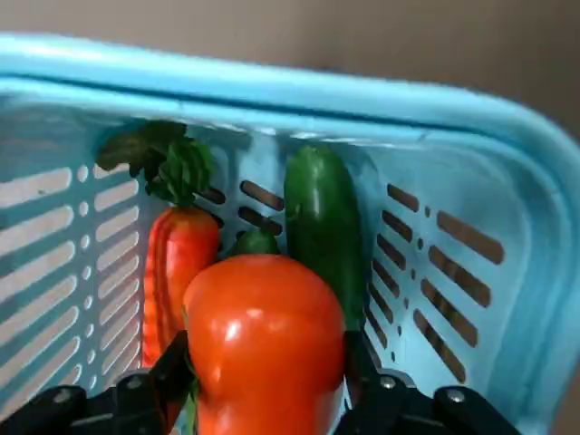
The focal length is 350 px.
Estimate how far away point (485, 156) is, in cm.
9.5
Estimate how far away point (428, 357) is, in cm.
16.0
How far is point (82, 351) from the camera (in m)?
0.180
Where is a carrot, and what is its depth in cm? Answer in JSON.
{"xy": [176, 263], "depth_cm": 20.4}
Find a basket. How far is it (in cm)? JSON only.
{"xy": [272, 82], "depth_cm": 7.7}
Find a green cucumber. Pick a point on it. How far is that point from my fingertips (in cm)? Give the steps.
Where the fingertips would meet: at (271, 341), depth ≈ 15.6 cm
Green cucumber: at (323, 227), depth ≈ 20.5 cm
Ahead = object depth - fingertip depth = 20.5 - 15.6 = 4.9 cm
Right of the fingertips ≈ 2.7 cm
Down from the fingertips ≈ -4.9 cm
Distance = sqrt(ahead^2 + right^2 + down^2) = sqrt(4.9^2 + 2.7^2 + (-4.9)^2) = 7.4 cm
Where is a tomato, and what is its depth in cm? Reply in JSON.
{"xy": [263, 331], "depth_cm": 11.1}
